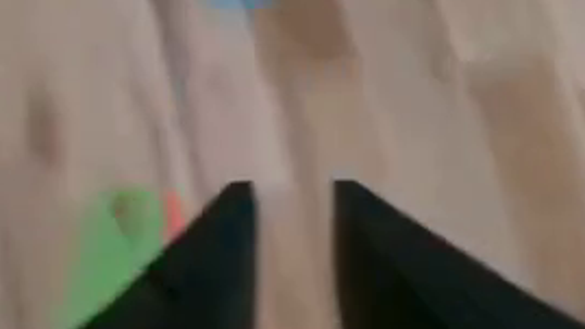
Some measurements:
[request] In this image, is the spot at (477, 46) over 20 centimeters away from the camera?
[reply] yes
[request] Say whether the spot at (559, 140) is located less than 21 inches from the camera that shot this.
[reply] yes
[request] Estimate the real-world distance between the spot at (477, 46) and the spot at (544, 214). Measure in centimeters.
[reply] approximately 7.9 centimeters
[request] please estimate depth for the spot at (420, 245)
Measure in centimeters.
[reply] approximately 8.4 centimeters
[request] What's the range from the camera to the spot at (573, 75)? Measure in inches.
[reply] approximately 12.7 inches
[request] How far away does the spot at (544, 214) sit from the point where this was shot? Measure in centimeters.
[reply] approximately 31.5 centimeters
